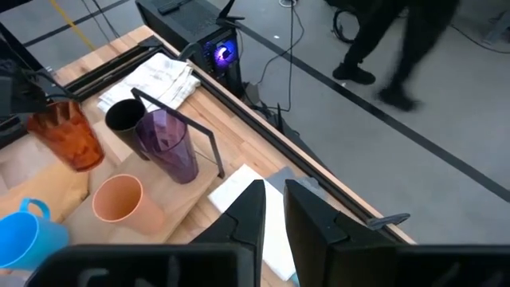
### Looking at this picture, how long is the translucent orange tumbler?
about 4.9 inches

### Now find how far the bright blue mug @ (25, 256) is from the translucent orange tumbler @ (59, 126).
about 8.2 inches

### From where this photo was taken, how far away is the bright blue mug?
about 15.7 inches

